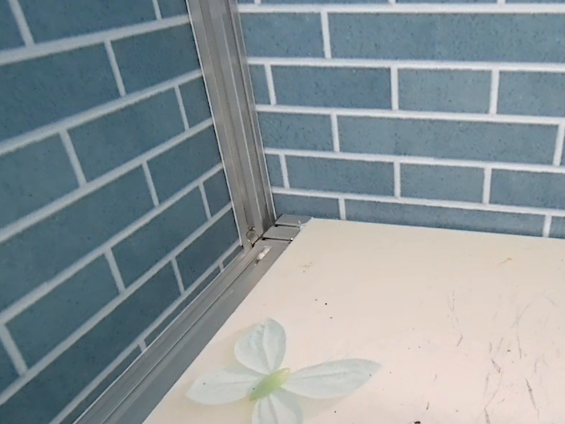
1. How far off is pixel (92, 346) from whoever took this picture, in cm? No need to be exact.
38 cm
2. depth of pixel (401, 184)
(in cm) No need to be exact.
48 cm
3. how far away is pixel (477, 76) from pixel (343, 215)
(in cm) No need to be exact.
19 cm
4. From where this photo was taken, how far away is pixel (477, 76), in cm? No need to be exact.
42 cm
